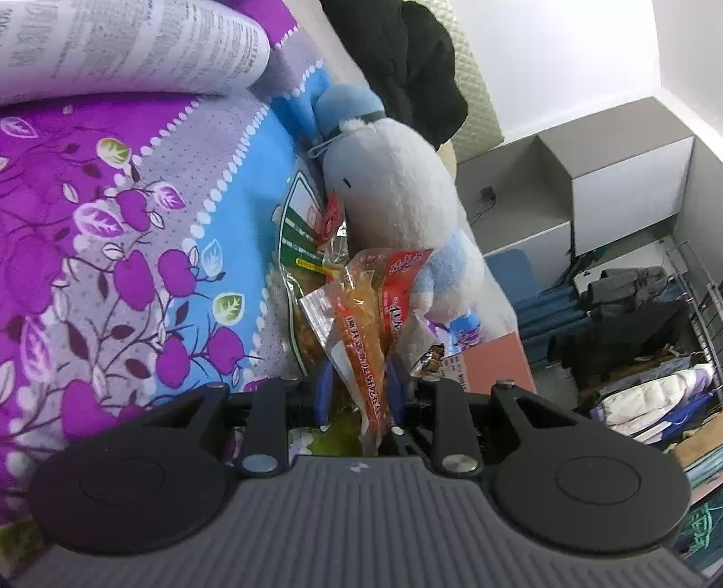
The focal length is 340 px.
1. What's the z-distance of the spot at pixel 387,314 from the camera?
About 26 centimetres.
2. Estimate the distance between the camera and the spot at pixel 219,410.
About 8 centimetres.
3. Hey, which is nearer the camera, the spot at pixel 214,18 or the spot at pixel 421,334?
The spot at pixel 214,18.
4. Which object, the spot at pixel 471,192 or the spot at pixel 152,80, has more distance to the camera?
The spot at pixel 471,192.
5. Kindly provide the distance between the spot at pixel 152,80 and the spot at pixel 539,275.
About 255 centimetres.
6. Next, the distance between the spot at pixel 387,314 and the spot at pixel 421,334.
About 3 centimetres.
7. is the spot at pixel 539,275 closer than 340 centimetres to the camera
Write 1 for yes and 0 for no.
1
